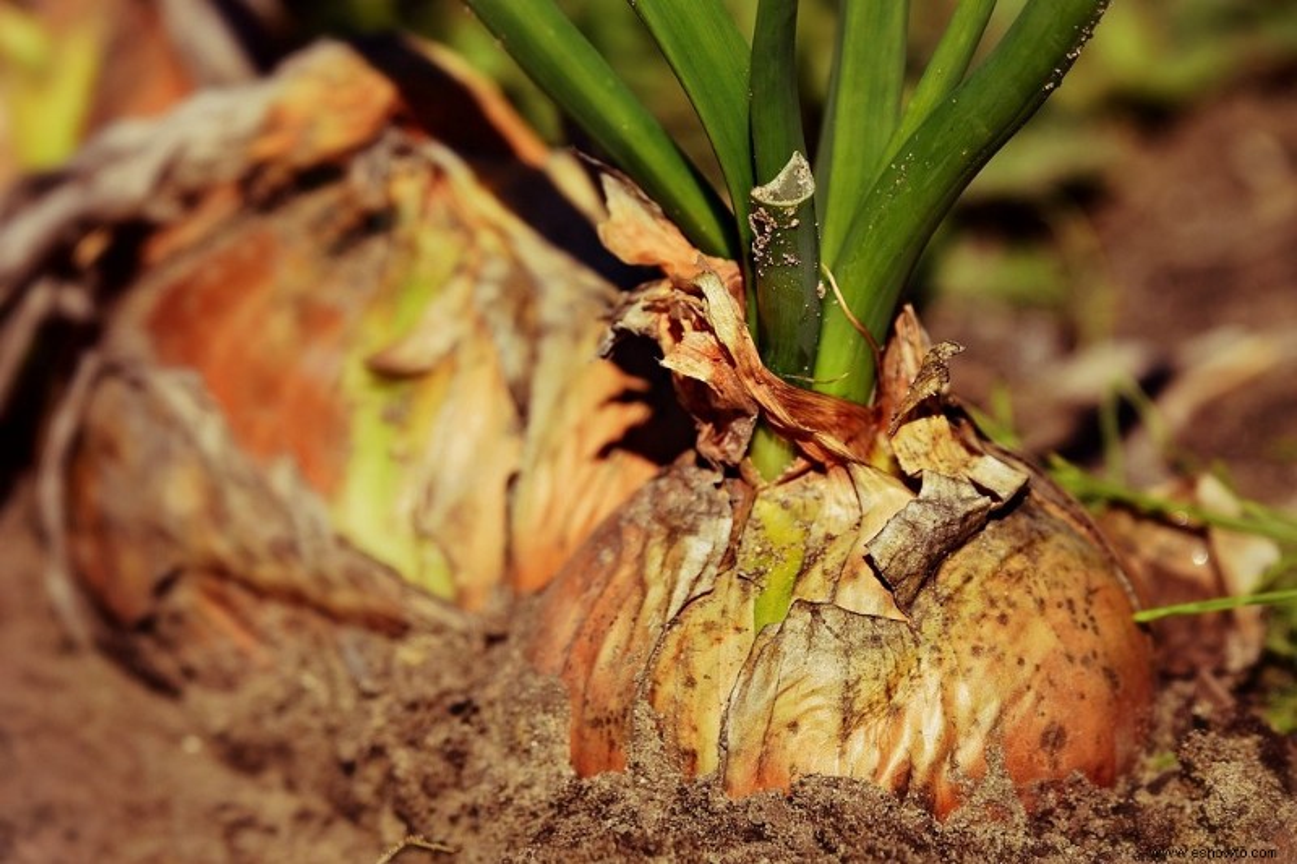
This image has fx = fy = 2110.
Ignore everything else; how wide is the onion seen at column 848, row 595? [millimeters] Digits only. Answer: 80
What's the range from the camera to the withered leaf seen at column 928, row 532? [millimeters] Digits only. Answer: 291
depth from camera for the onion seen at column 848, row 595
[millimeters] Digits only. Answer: 293
